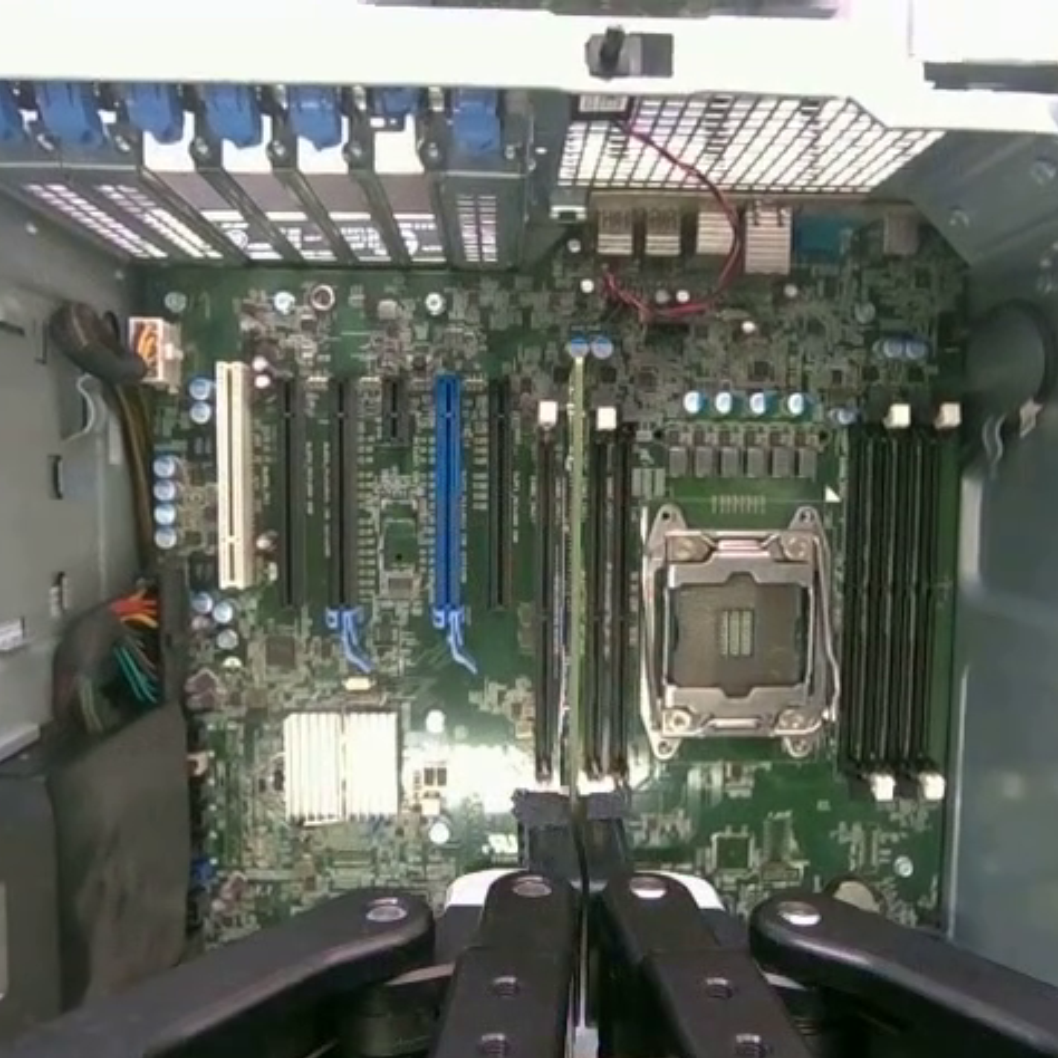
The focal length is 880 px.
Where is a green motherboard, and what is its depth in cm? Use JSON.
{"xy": [429, 467], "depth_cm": 34.7}
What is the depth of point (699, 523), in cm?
35.2
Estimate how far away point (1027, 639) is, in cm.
31.2
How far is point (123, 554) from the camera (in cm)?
33.0
